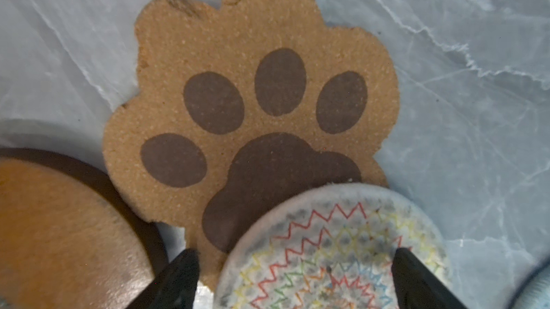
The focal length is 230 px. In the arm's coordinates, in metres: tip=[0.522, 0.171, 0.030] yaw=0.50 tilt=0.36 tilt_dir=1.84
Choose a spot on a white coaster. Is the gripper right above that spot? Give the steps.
White coaster: pixel (305, 281)
Spot straight below the gripper: (296, 260)
Offset right in the picture ≈ 0.004 m
Offset up in the picture ≈ -0.009 m
Picture right, in the arm's axes = (cos(yaw), sin(yaw)) = (cos(0.50), sin(0.50)) = (0.878, 0.479)
Picture up, in the arm's axes = (-sin(yaw), cos(yaw)) = (-0.479, 0.878)
Move = offset right × picture right + offset up × picture up = 0.004 × (0.878, 0.479) + (-0.009) × (-0.479, 0.878) = (0.008, -0.006) m
Target = tip + move = (0.522, 0.171) + (0.008, -0.006) = (0.530, 0.165) m
Length of the move = √(0.008² + (-0.006)²) = 0.010 m
Lined up (within 0.02 m)? 0.010 < 0.02, so yes
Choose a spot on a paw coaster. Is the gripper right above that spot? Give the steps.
Paw coaster: pixel (262, 113)
Spot straight below the gripper: (296, 260)
Offset right in the picture ≈ -0.013 m
Offset up in the picture ≈ 0.055 m
Picture right, in the arm's axes = (cos(yaw), sin(yaw)) = (cos(0.50), sin(0.50)) = (0.878, 0.479)
Picture up, in the arm's axes = (-sin(yaw), cos(yaw)) = (-0.479, 0.878)
Move = offset right × picture right + offset up × picture up = -0.013 × (0.878, 0.479) + 0.055 × (-0.479, 0.878) = (-0.038, 0.042) m
Target = tip + move = (0.522, 0.171) + (-0.038, 0.042) = (0.484, 0.213) m
Length of the move = √((-0.038)² + 0.042²) = 0.057 m
Lined up (within 0.02 m)? 0.057 ≥ 0.02, so no
